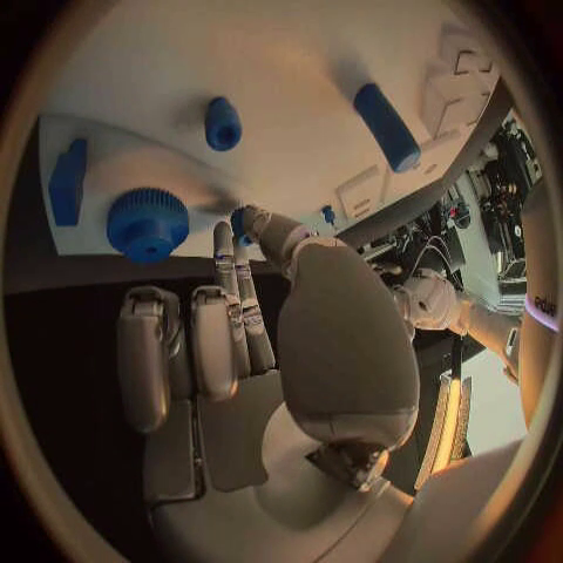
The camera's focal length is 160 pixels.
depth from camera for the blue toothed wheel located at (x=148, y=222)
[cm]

7.5 cm.

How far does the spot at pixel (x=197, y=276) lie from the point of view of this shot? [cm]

25.6 cm.

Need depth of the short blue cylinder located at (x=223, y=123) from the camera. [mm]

44 mm.

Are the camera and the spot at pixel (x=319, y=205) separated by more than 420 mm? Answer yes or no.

No.

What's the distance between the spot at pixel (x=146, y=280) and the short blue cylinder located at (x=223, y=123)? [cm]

22.0 cm.

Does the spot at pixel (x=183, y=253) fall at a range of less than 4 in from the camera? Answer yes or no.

No.

